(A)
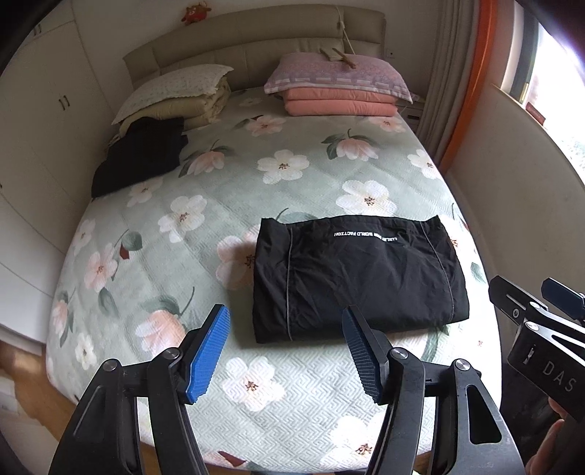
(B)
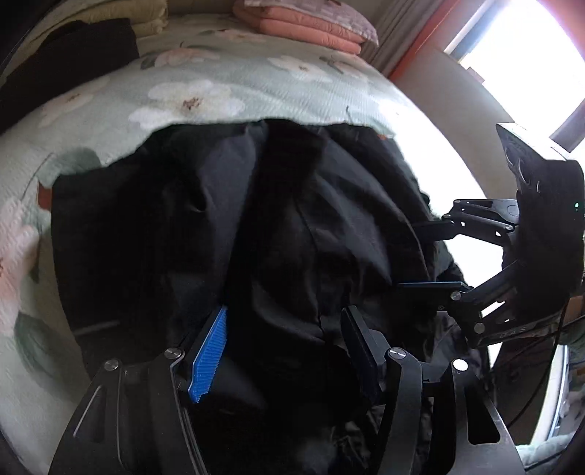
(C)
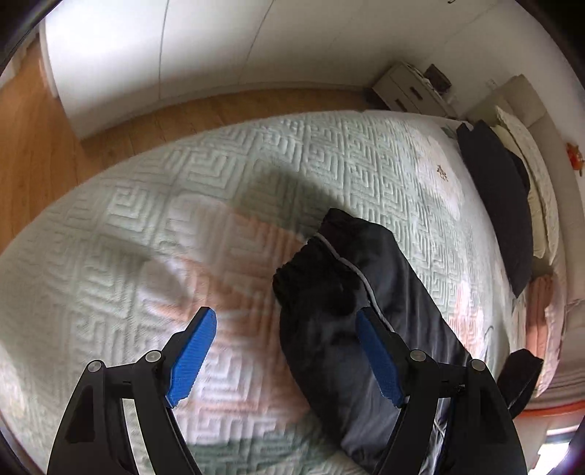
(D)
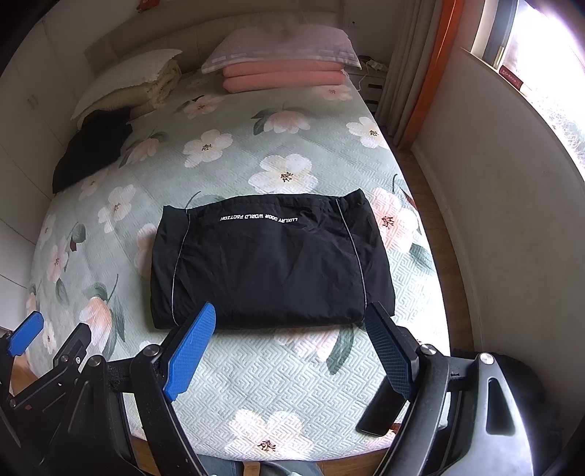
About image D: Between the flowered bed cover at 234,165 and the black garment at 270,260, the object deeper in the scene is the flowered bed cover.
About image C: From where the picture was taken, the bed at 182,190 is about 15 cm away.
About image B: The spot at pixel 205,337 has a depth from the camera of 8 cm.
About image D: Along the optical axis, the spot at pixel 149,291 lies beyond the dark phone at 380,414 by 14 cm.
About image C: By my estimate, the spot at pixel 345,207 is 20 cm from the camera.
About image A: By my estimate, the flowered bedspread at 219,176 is 82 cm from the camera.
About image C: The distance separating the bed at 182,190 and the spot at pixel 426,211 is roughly 30 cm.
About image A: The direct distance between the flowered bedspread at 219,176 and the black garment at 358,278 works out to 65 cm.
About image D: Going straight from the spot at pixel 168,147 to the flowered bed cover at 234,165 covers 35 cm.
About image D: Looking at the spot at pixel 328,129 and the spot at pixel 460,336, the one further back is the spot at pixel 460,336.
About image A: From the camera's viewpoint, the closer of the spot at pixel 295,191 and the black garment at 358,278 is the black garment at 358,278.
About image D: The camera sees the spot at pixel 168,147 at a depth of 75 cm.
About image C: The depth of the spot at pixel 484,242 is 38 cm.
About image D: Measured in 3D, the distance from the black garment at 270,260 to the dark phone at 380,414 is 44 cm.
